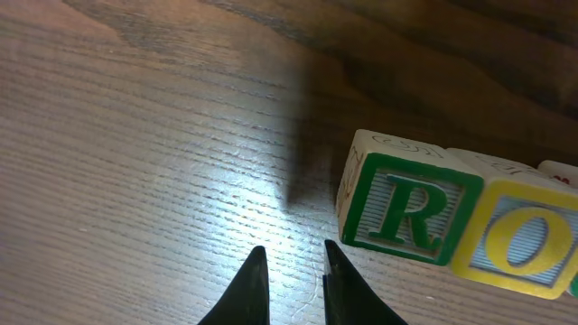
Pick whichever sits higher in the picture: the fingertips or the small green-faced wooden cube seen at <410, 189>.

The small green-faced wooden cube seen at <410, 189>.

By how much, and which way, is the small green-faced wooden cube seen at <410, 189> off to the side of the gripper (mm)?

Right 32 mm.

